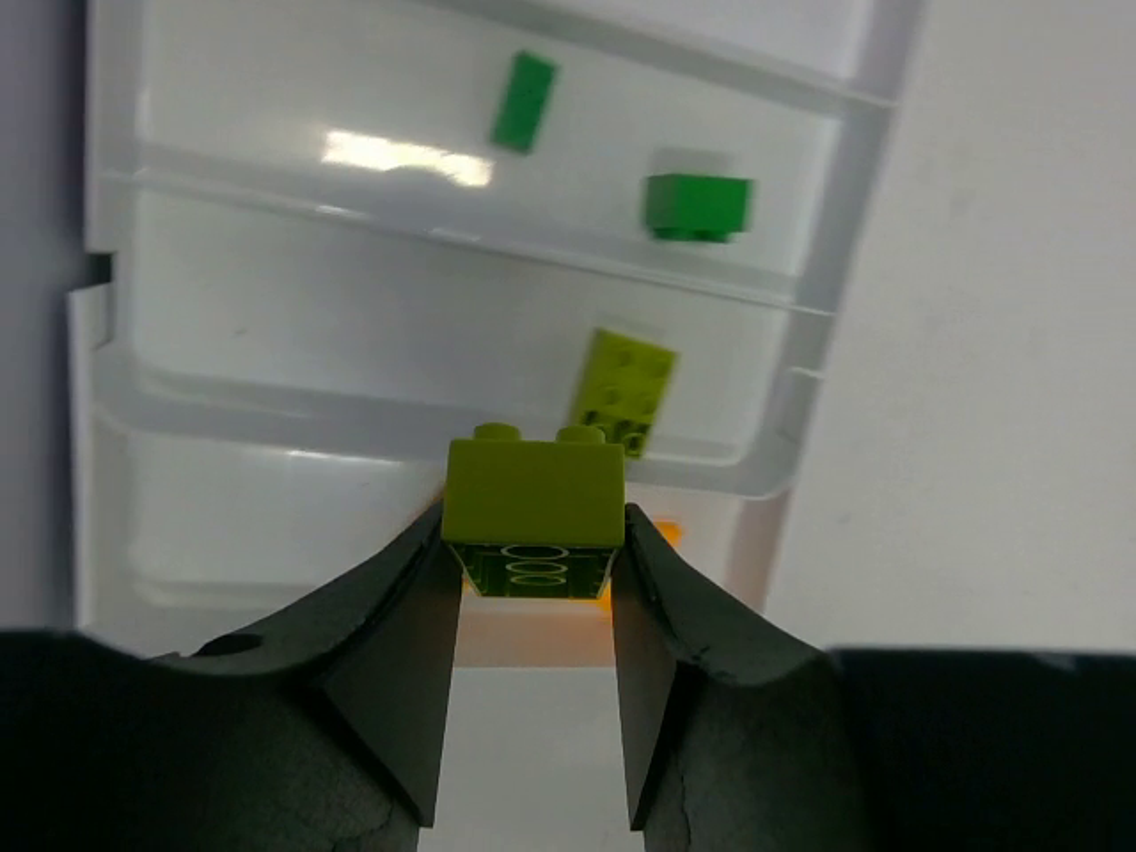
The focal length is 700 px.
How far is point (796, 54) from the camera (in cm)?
27.6
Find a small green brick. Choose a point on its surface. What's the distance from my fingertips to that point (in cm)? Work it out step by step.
Where the fingertips would meet: pixel (537, 513), depth ≈ 14.9 cm
Small green brick: pixel (535, 75), depth ≈ 24.8 cm
Forward = object depth - fingertip depth = 24.8 - 14.9 = 9.9 cm
Right of the fingertips ≈ -0.5 cm
Down from the fingertips ≈ -14.5 cm
Distance = sqrt(forward^2 + right^2 + down^2) = sqrt(9.9^2 + (-0.5)^2 + (-14.5)^2) = 17.6 cm
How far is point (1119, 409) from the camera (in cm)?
37.6
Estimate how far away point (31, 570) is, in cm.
22.2
